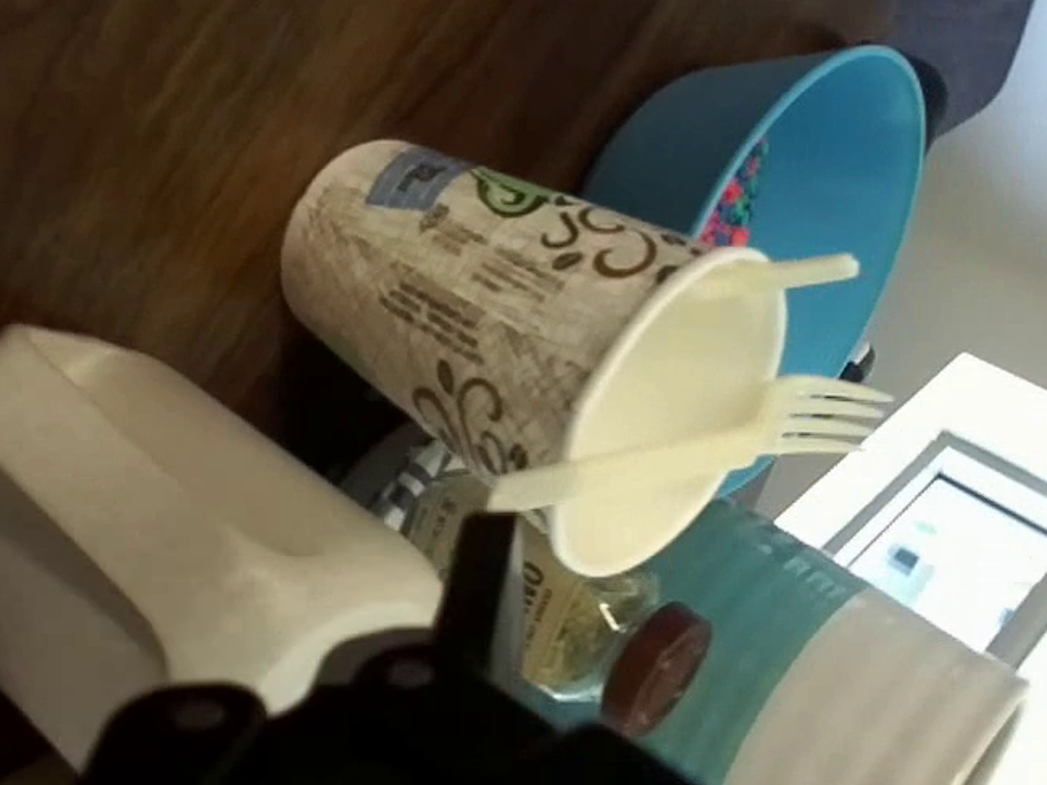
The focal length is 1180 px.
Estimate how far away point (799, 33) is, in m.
0.49
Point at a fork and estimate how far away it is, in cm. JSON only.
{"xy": [813, 418], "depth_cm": 34.7}
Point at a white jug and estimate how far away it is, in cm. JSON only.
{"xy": [133, 555], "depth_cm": 21.6}
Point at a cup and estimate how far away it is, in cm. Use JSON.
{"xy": [505, 302], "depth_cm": 27.0}
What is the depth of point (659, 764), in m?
0.09
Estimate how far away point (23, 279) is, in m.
0.27
